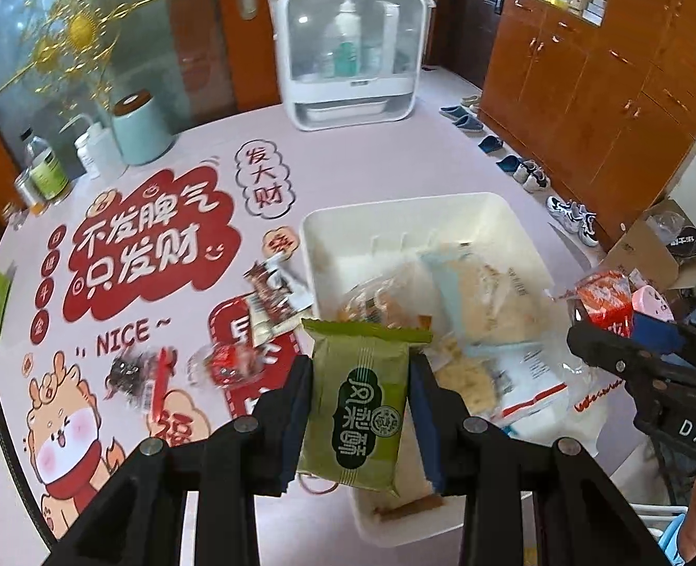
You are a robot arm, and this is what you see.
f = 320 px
Measured from the camera, the surface at 315,312 is 272 mm away.
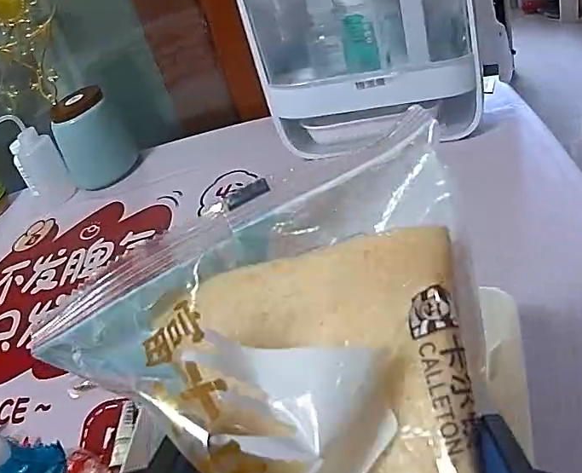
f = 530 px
Measured from the camera, the surface at 184,395 is 107 mm away.
